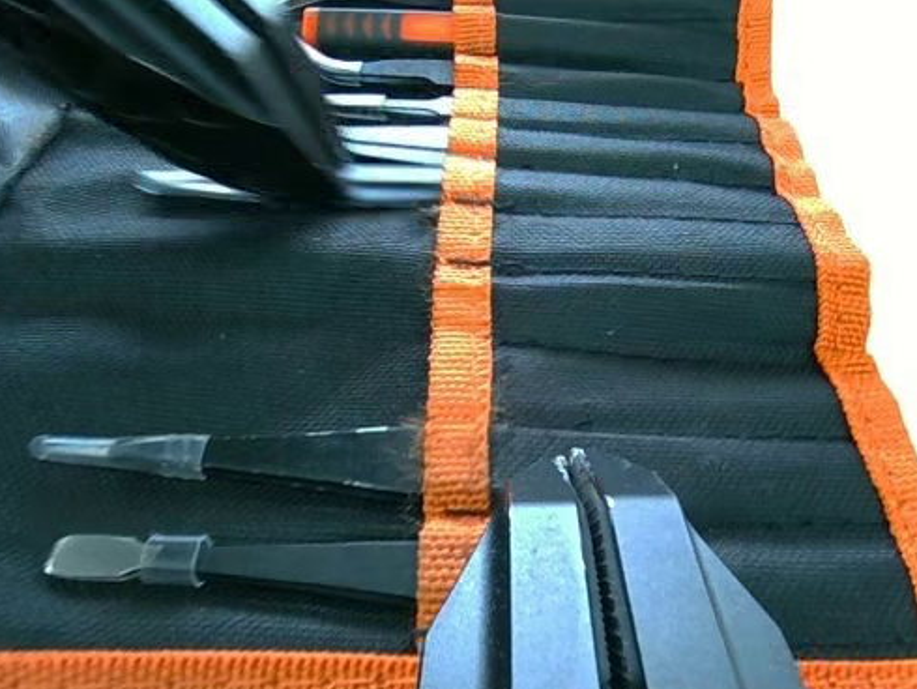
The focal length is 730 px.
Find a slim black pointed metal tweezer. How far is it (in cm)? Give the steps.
Position in the image: (373, 459)
Opposite edges: (49, 461), (420, 461)
Apparent size = 420 - 49 = 371 px
True size ≈ 5.7 cm
Depth = focal length · true size / apparent size = 730 · 5.7 / 371 = 11.2 cm
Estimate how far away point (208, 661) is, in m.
0.091
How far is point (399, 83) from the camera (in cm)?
17.4
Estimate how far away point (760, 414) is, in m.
0.120
